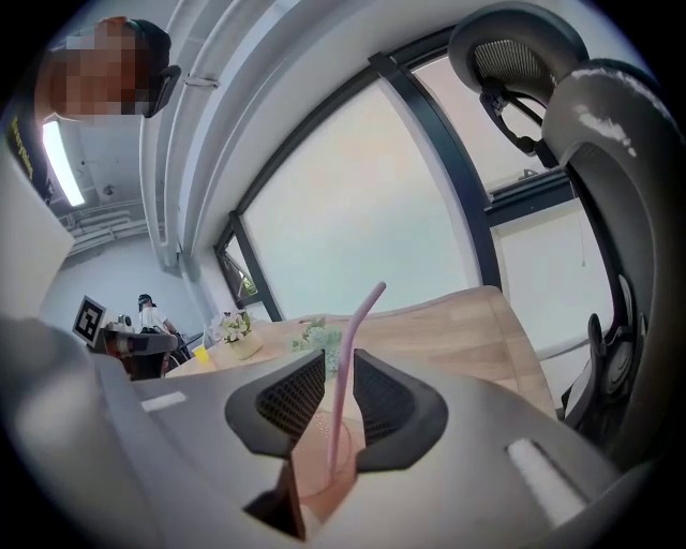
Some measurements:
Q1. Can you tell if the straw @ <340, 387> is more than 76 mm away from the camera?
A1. yes

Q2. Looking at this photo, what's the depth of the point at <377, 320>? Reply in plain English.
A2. Judging by eye, the point at <377, 320> is 458 mm from the camera.

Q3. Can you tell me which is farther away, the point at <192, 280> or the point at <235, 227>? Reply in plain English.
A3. Between the point at <192, 280> and the point at <235, 227>, the greater distance from the camera belongs to the point at <192, 280>.

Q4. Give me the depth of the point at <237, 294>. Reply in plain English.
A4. The range from the camera to the point at <237, 294> is 2043 mm.

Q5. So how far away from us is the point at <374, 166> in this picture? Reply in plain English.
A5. The camera depth at the point at <374, 166> is 704 mm.

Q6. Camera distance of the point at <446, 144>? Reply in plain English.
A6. Seen from the camera, the point at <446, 144> lies at a depth of 451 mm.

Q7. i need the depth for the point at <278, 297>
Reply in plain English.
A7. The point at <278, 297> sits 1481 mm from the camera.

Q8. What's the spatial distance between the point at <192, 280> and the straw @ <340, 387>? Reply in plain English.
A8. The actual distance between the point at <192, 280> and the straw @ <340, 387> is close to 3154 mm.

